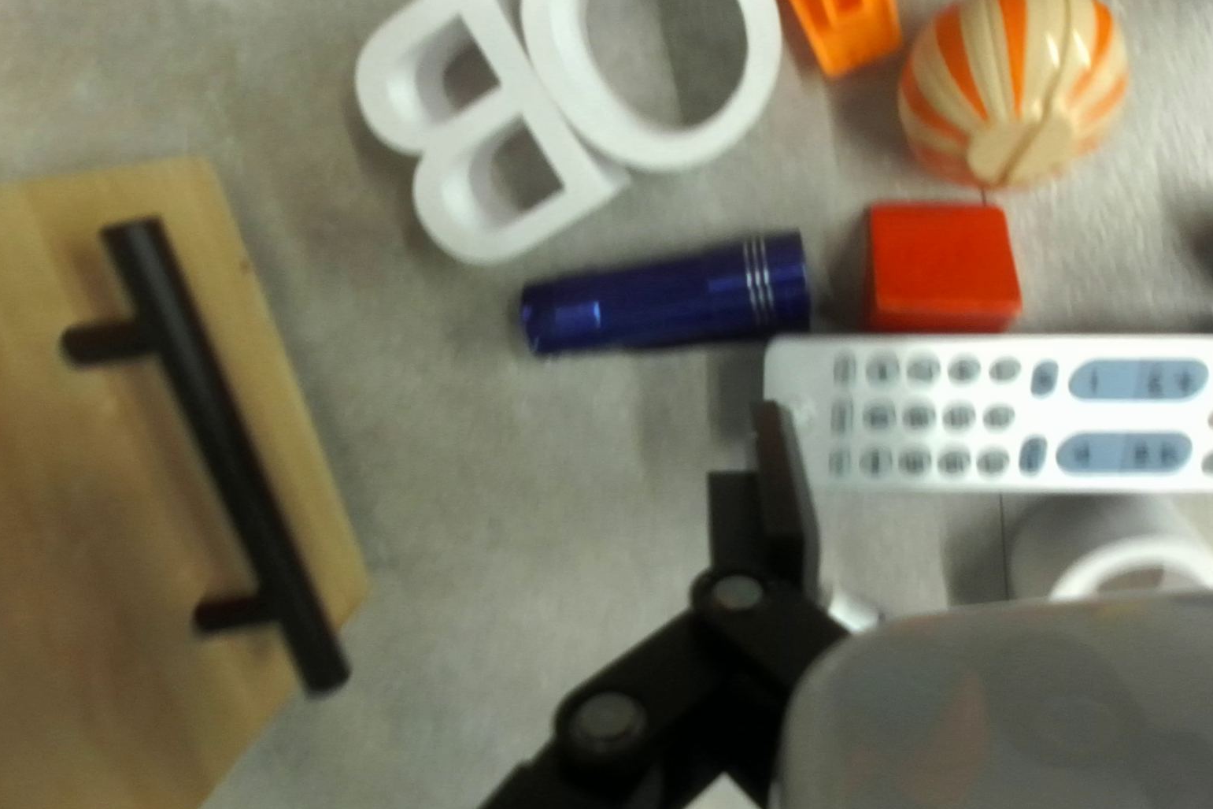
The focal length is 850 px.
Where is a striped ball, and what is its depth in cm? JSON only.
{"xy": [1017, 72], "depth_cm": 20.4}
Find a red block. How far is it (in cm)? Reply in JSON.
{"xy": [943, 284], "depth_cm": 23.3}
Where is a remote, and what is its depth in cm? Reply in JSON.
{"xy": [1001, 411], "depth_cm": 25.9}
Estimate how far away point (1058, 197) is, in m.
0.258
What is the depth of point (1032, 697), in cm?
7.3
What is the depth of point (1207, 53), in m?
0.240
